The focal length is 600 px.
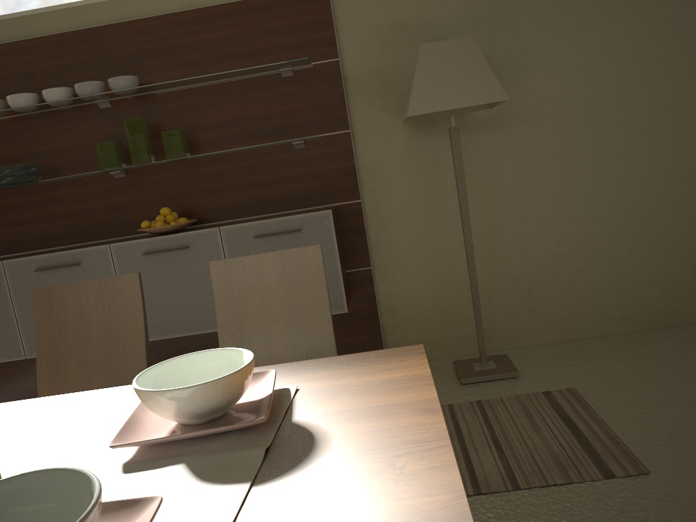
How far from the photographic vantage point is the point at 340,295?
3281 millimetres

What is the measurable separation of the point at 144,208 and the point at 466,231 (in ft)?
6.21

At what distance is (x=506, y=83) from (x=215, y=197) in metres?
1.81

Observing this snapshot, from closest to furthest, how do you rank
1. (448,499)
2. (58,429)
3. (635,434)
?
(448,499), (58,429), (635,434)

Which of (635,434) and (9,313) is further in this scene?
(9,313)

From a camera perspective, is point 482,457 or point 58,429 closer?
point 58,429

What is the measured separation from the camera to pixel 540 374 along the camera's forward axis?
3.22 meters

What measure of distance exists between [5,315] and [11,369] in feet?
1.95

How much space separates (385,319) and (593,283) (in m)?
1.26

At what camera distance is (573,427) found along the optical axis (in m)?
2.57

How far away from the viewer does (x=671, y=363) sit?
3.09 meters

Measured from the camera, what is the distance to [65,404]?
1429 millimetres

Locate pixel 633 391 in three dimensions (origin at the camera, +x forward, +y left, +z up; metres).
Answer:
(2.84, -1.35, -0.61)

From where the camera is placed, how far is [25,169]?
3.36 metres

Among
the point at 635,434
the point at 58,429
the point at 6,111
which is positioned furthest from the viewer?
the point at 6,111

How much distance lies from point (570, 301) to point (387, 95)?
1.64 m

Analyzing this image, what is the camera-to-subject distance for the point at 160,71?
3.47 metres

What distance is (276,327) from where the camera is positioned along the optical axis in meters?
1.85

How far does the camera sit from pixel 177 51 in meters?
3.45

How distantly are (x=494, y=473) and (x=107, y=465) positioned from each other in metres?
1.68

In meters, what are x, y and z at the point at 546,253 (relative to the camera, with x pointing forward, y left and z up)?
(3.58, -1.18, 0.05)

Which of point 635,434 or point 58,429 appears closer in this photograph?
point 58,429

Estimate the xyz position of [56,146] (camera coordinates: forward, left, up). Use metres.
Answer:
(3.56, 1.72, 0.68)
